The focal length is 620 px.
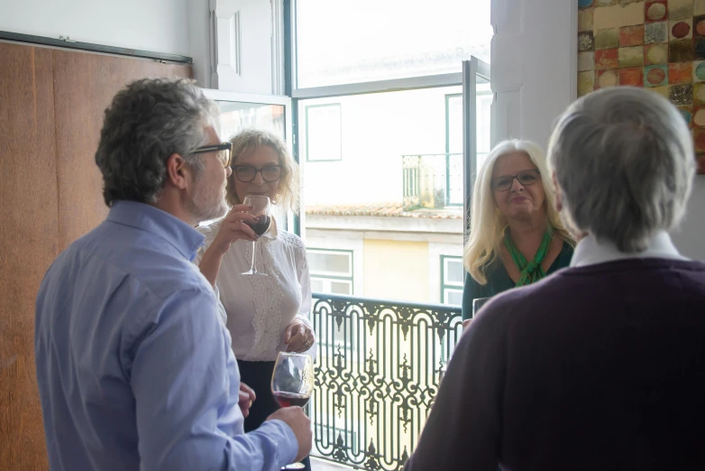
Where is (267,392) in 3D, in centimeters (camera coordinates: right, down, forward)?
(-29, 54, 213)

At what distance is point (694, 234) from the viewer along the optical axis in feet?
7.97

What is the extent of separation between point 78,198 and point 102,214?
0.17 meters

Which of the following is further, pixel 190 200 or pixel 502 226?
pixel 502 226

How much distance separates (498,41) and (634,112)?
210cm

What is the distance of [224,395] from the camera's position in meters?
1.12

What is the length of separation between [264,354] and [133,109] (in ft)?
3.90

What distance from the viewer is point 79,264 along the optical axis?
117 centimetres

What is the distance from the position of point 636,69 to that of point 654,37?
0.44 feet

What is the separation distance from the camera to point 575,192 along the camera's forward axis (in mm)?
896

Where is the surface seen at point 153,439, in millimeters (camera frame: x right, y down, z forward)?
(-334, 343, 1035)

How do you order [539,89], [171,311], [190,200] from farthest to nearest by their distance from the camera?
[539,89] > [190,200] > [171,311]

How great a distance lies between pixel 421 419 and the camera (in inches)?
137

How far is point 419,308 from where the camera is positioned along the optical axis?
3.44 meters

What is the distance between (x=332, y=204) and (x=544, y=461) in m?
6.44

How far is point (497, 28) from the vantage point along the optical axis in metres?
2.85

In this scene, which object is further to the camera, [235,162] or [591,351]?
[235,162]

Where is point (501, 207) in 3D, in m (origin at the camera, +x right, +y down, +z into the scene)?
(0.52, -0.10, 2.17)

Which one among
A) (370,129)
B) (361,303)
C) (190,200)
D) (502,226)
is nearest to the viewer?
(190,200)

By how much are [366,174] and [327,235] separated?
229cm

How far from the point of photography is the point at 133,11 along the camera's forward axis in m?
3.58

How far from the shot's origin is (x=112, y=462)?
111cm

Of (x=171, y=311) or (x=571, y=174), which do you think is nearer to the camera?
(x=571, y=174)
